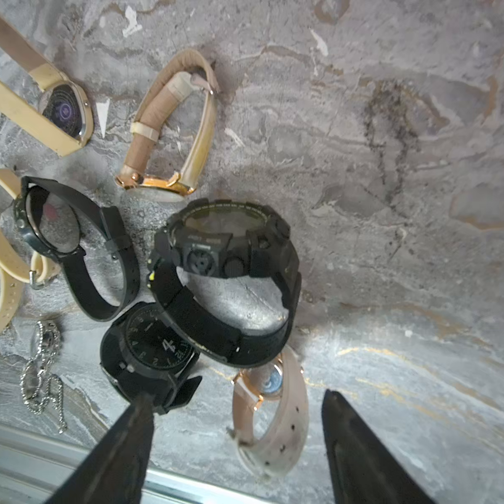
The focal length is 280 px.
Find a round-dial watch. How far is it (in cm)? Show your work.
Pixel: (149, 359)
Opposite edges: (115, 321), (185, 404)
Apparent size = √((185 - 115)² + (404 - 321)²) = 109 px
Physical size ≈ 5.8 cm
Depth = focal length × physical size / apparent size = 280 × 5.8 / 109 = 14.9 cm
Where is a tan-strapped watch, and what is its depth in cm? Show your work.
Pixel: (177, 82)
Opposite edges: (154, 188), (196, 51)
Apparent size = √((196 - 154)² + (188 - 51)²) = 143 px
Physical size ≈ 6.7 cm
Depth = focal length × physical size / apparent size = 280 × 6.7 / 143 = 13.1 cm
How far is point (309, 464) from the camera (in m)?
0.166
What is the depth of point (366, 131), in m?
0.131
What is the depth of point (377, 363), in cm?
14.6
